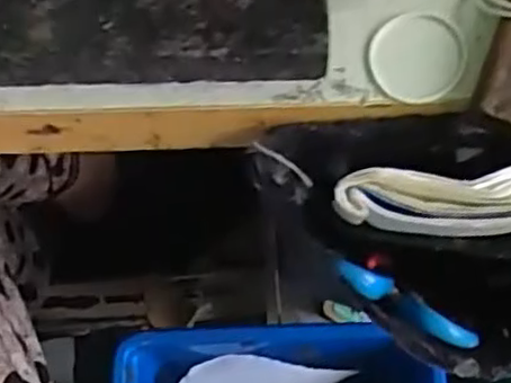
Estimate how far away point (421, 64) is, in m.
0.324
